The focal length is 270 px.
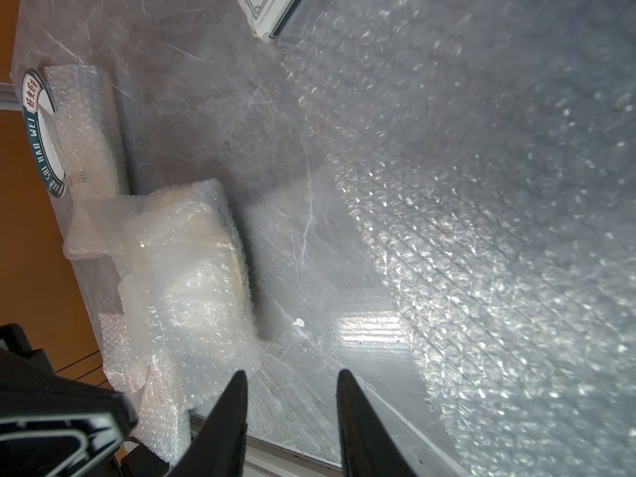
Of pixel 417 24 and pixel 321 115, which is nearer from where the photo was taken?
pixel 417 24

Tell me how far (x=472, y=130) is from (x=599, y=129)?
0.043 metres

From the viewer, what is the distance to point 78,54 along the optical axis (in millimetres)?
347

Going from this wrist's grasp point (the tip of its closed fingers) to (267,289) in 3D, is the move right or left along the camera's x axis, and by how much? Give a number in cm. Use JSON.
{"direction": "left", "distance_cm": 3.8}

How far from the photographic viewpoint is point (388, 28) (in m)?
0.145

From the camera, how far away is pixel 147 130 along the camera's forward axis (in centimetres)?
29.0

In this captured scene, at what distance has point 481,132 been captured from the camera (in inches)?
5.32

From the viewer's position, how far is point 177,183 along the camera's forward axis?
0.921 feet

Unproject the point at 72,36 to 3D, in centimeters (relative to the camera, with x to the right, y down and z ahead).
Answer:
(-35.1, -26.9, 34.5)

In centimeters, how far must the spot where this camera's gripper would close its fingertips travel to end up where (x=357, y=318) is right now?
10.8

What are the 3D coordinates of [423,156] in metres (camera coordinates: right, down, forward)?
(0.056, -0.041, 0.150)

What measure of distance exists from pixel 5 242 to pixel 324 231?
76.8 cm

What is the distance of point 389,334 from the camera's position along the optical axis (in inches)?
7.31

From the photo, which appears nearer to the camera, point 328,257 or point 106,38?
point 328,257

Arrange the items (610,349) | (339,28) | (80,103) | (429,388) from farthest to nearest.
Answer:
(80,103)
(429,388)
(339,28)
(610,349)

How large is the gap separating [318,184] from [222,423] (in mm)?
147

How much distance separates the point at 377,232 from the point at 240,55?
163mm

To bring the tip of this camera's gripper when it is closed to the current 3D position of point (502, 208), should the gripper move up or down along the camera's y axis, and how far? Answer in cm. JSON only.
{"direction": "up", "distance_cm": 6.3}

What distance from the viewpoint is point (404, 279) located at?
172mm

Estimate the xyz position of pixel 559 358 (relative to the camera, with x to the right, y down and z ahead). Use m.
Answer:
(0.114, 0.053, 0.141)

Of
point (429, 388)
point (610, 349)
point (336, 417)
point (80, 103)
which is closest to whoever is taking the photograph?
point (610, 349)

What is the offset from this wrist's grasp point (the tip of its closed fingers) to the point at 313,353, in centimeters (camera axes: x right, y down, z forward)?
(0.4, 4.1, 13.2)

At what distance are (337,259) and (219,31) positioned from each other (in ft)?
0.638

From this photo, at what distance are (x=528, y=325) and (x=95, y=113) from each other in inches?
17.13

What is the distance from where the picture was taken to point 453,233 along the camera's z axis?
15.1 centimetres

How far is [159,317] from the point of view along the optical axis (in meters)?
0.240
